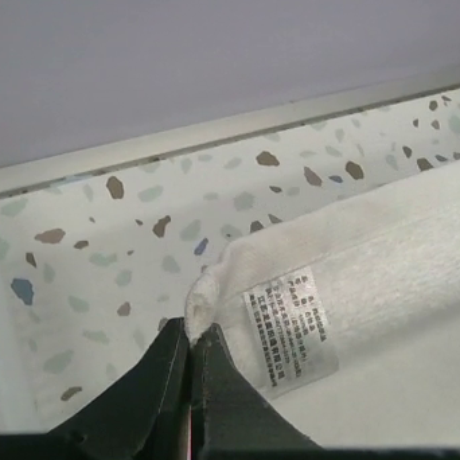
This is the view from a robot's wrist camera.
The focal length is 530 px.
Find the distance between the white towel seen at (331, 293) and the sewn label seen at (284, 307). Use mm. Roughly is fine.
16 millimetres
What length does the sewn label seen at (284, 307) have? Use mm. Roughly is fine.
32 millimetres
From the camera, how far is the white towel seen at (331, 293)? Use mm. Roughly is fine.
157 millimetres
